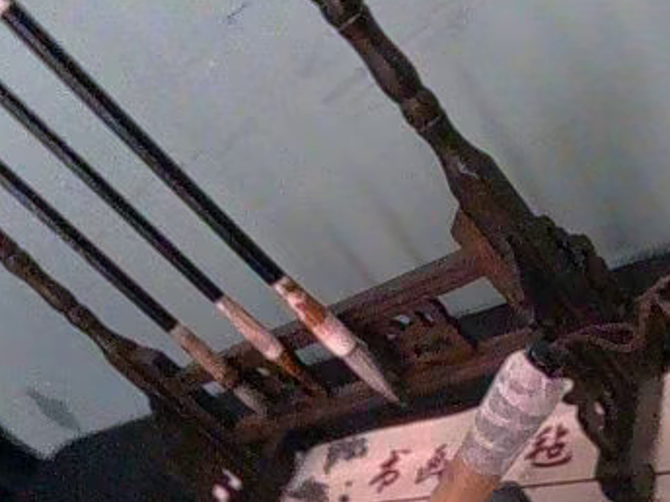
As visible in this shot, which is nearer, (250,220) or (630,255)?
(630,255)

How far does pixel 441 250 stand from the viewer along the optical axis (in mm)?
464

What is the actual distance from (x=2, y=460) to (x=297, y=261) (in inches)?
26.62

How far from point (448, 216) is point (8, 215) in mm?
381

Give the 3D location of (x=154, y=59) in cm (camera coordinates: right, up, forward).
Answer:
(-9.9, 10.6, 45.5)

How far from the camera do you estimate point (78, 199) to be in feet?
1.91

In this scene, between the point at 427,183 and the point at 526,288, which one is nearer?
the point at 526,288

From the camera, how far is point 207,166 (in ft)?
1.63

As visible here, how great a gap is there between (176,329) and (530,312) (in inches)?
7.40

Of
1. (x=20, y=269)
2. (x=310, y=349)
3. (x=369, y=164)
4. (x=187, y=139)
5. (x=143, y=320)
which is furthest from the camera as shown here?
(x=143, y=320)

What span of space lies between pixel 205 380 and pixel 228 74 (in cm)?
16.7

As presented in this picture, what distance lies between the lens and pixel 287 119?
445 millimetres

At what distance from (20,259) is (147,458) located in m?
0.35

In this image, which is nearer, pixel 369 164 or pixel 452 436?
pixel 452 436

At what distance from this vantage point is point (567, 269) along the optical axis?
0.28m

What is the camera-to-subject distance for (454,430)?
15.50 inches

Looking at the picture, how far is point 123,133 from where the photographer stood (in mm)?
301

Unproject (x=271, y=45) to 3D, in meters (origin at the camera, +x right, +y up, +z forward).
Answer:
(-0.031, 0.105, 0.415)

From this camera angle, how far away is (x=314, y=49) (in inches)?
15.91

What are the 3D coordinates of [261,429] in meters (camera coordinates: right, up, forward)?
(-0.040, -0.099, 0.425)

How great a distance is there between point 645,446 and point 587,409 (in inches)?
1.35

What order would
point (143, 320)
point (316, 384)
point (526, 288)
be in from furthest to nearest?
point (143, 320), point (316, 384), point (526, 288)

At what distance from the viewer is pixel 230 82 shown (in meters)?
0.44
